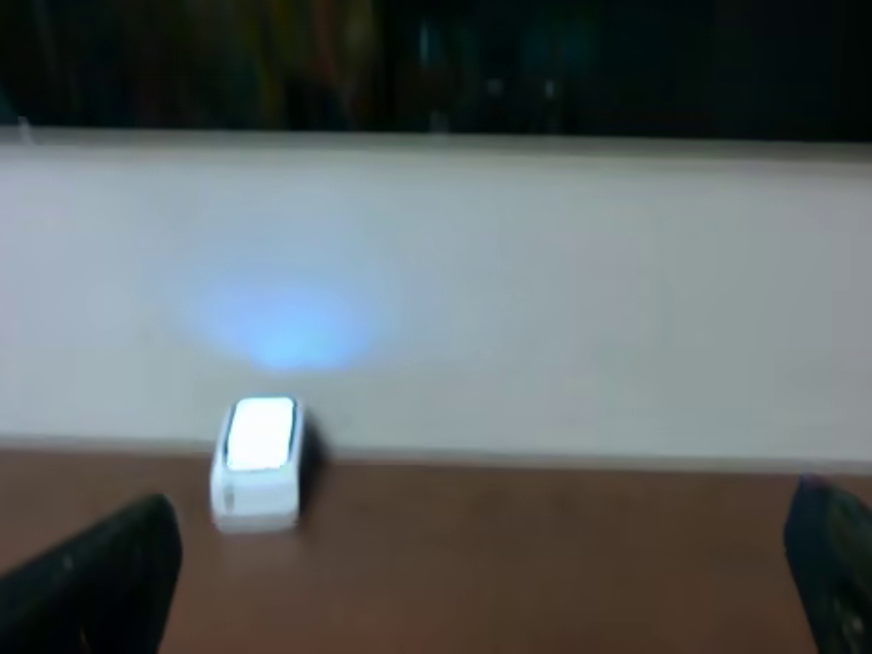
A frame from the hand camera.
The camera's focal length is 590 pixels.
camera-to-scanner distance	60 centimetres
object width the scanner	9 centimetres
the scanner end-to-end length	15 centimetres
